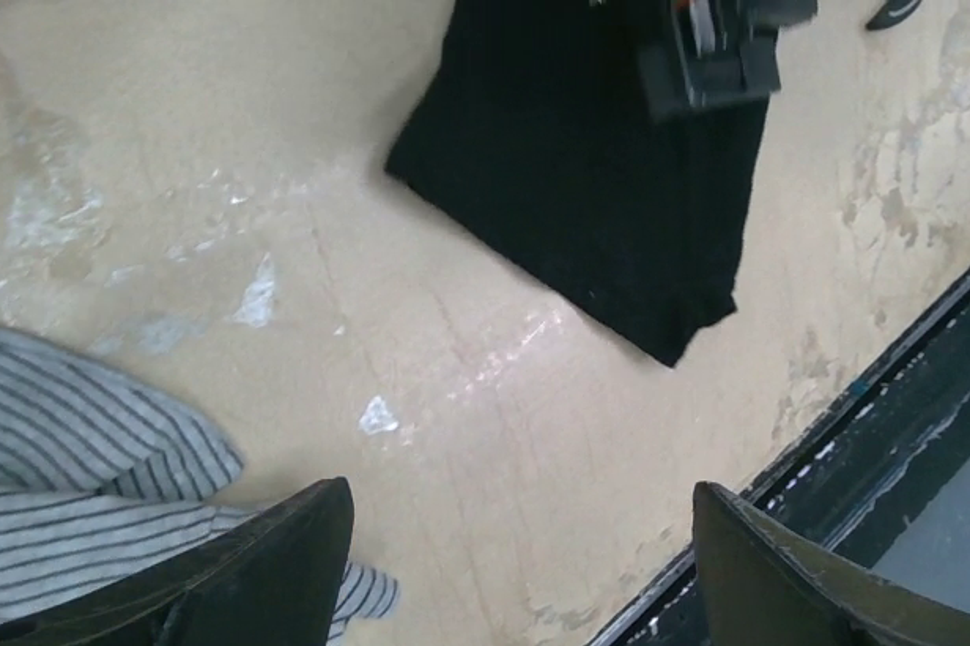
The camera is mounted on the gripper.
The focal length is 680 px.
Is the cloth @ <602, 196> within a radius of 9.5 centimeters around the gripper fingertips?
a) Yes b) No
Answer: b
